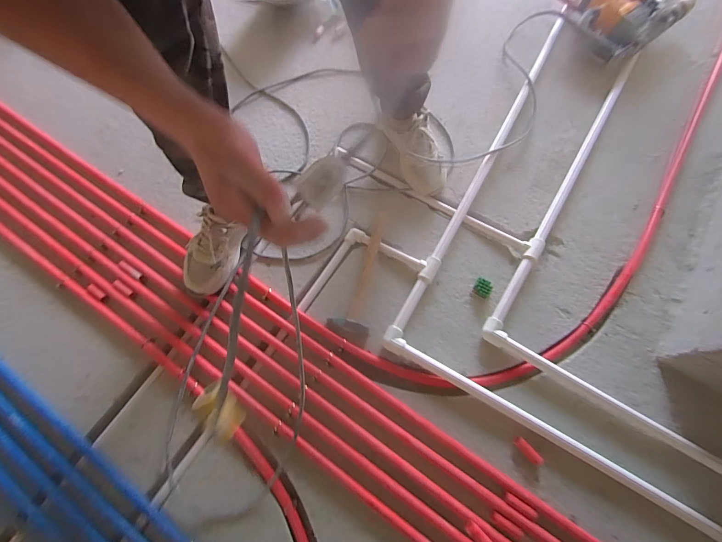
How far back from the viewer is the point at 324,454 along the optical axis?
653 millimetres

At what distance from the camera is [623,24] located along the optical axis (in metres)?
1.003

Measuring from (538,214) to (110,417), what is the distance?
111.9cm

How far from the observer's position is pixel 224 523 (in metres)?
0.630

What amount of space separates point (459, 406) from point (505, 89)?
930 millimetres

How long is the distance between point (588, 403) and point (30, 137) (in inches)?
65.04

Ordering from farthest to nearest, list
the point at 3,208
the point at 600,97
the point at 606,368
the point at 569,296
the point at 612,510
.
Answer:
the point at 600,97
the point at 3,208
the point at 569,296
the point at 606,368
the point at 612,510

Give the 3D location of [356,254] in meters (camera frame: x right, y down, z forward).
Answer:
(-0.011, -0.042, 0.821)

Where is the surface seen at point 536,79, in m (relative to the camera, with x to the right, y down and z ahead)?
(0.527, -0.574, 0.986)

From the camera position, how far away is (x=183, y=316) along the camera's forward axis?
0.783m

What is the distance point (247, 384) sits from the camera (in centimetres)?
72.1

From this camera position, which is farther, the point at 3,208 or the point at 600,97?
the point at 600,97

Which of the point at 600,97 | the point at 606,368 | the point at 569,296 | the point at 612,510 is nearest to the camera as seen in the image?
the point at 612,510

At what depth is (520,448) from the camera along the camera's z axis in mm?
656

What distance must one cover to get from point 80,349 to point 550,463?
1.067m

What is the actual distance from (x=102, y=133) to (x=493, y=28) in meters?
1.280

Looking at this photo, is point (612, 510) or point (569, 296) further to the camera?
point (569, 296)

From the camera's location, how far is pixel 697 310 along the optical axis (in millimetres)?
688

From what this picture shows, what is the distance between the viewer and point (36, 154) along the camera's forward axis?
3.166 feet

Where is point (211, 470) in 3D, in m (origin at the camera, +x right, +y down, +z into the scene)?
(-0.305, 0.407, 0.672)

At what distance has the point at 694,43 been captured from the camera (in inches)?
42.07

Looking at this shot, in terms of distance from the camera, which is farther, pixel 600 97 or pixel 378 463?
pixel 600 97

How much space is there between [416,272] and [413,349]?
0.184 m
